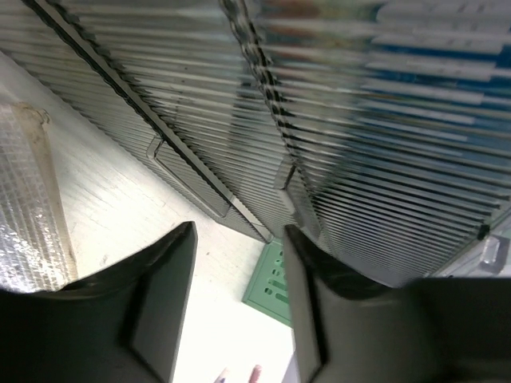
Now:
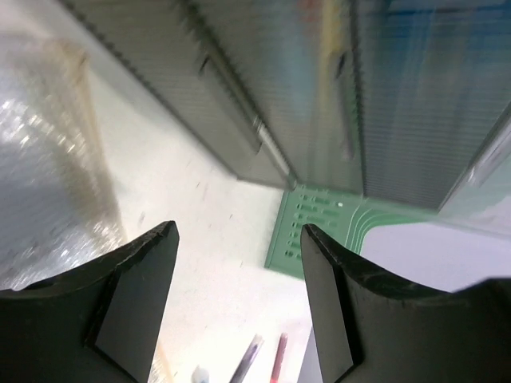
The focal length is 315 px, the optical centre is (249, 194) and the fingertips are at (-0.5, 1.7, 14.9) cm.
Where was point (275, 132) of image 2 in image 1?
[243, 200]
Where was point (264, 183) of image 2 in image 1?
[241, 232]
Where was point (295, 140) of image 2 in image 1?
[265, 207]
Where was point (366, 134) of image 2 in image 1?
[324, 218]
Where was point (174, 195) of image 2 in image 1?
[143, 237]
